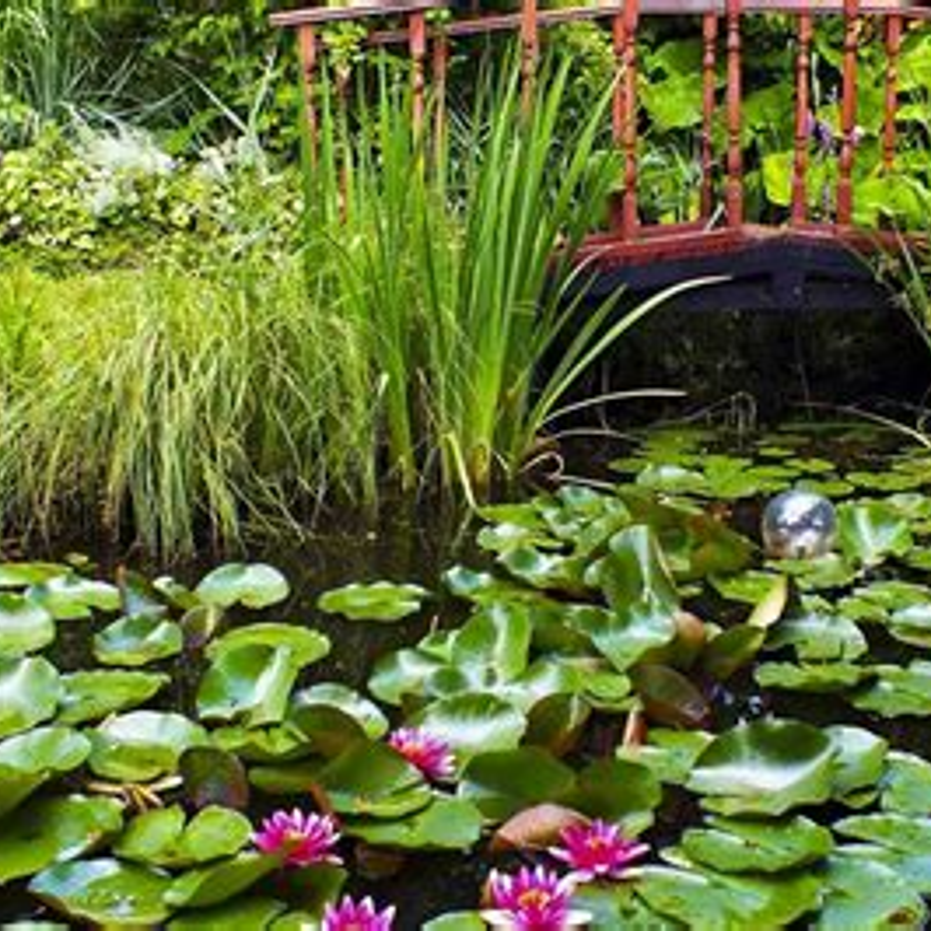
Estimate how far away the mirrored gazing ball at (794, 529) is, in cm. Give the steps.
Opposite edges: (759, 523), (837, 523)
Physical size ≈ 13.2 cm
Size in the image = 837 - 759 = 78 px
Focal length ≈ 1710 px
Distance = focal length × physical size / size in the image = 1710 × 13.2 / 78 = 289.4 cm
